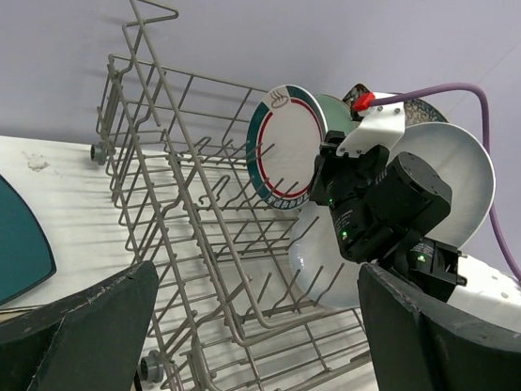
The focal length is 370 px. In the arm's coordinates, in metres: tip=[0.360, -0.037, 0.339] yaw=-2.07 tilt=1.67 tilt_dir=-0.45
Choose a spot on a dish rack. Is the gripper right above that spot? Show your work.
Dish rack: pixel (243, 342)
Going straight down, the gripper lands: below the picture
Gap right in the picture ≈ 0.054 m
Gap up in the picture ≈ 0.045 m
Picture right, in the arm's axes = (cos(yaw), sin(yaw)) = (cos(-2.07), sin(-2.07)) = (-0.479, -0.878)
Picture up, in the arm's axes = (-sin(yaw), cos(yaw)) = (0.878, -0.479)
Move = gap right · picture right + gap up · picture up = 0.054 · (-0.479, -0.878) + 0.045 · (0.878, -0.479) = (0.014, -0.069) m
Target = tip + move = (0.360, -0.037) + (0.014, -0.069) = (0.374, -0.106) m
Length of the move = √(0.014² + (-0.069)²) = 0.070 m
Lined up (within 0.02 m)? 0.070 ≥ 0.02, so no
